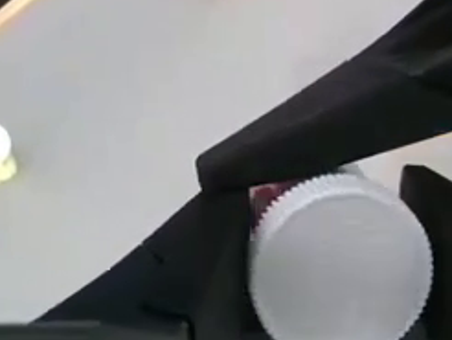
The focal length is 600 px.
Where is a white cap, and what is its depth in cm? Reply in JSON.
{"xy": [296, 294], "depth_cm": 8.4}
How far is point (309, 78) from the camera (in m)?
0.51
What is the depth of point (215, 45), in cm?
50.1
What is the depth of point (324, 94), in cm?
10.1
